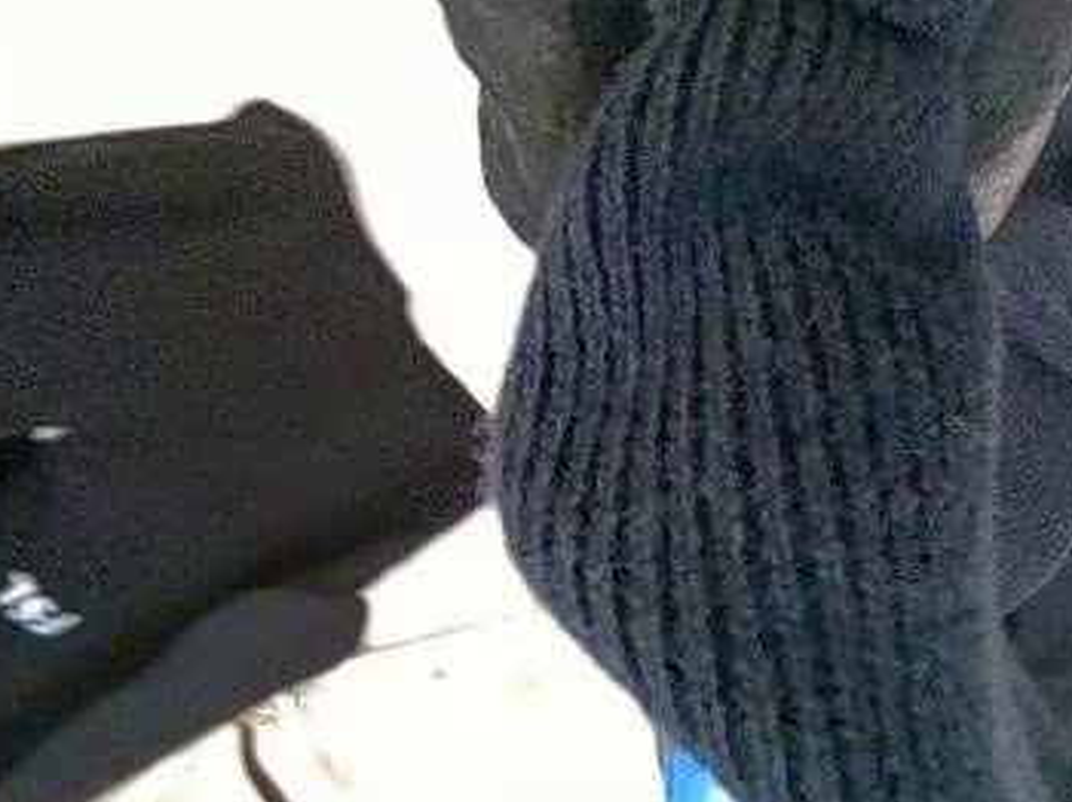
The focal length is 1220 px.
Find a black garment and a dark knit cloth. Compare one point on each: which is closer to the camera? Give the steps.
Black garment: at (81, 436), depth ≈ 70.7 cm
Dark knit cloth: at (748, 420), depth ≈ 5.6 cm
Compare the depths: 5.6 < 70.7
Closer to the camera: dark knit cloth
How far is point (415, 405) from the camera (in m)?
0.919
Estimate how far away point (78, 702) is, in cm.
64.2
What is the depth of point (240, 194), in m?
0.904
